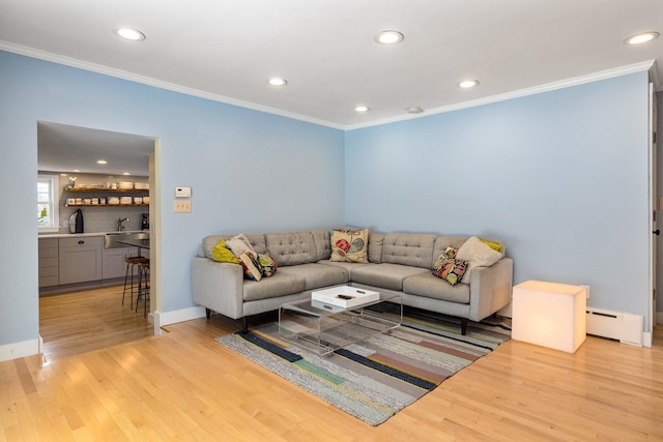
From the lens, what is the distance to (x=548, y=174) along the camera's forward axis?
3.83m

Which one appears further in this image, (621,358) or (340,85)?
(340,85)

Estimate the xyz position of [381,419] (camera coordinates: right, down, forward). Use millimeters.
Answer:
(287, 1135, 2129)

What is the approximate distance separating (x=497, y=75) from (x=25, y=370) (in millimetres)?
4601

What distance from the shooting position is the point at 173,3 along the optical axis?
2.27m

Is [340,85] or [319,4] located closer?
[319,4]

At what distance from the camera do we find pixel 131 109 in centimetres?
355

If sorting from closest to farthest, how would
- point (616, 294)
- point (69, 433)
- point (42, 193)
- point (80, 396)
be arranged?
point (69, 433), point (80, 396), point (616, 294), point (42, 193)

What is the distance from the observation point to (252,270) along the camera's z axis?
3.58 meters

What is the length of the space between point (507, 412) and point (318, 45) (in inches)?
110

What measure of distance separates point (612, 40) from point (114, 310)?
19.1ft

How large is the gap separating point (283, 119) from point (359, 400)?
3.63 m

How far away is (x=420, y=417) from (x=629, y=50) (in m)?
3.22

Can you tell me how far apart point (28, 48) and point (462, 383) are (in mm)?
4137

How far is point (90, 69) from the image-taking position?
329cm

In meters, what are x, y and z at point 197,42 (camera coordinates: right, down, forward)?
(-1.01, -1.34, 2.82)

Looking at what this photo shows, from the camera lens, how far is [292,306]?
11.1 feet

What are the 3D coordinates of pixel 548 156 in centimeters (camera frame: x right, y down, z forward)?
(223, -66, 383)

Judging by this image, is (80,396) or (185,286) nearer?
(80,396)

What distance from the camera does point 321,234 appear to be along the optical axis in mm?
5059

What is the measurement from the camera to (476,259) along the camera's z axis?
363 centimetres

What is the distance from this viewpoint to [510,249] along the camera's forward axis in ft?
13.5

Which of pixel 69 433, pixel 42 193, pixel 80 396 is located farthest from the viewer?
pixel 42 193
